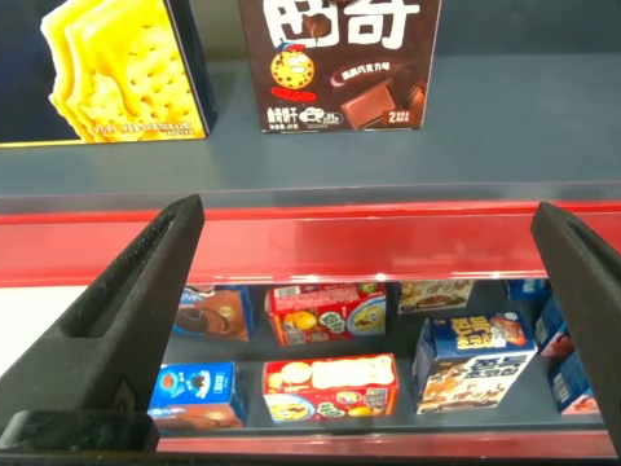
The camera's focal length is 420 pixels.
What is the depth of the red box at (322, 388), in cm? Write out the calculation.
Actual size: about 15.5 cm
Edge pixels: (264, 393), (397, 383)
Size in pixels = sqrt((397 - 264)^2 + (393 - 383)^2) = 133 px
Depth = focal length * actual size / size in pixels = 420 * 15.5 / 133 = 48.9 cm
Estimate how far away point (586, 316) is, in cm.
9.8
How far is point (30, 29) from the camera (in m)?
0.193
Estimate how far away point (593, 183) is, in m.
0.208
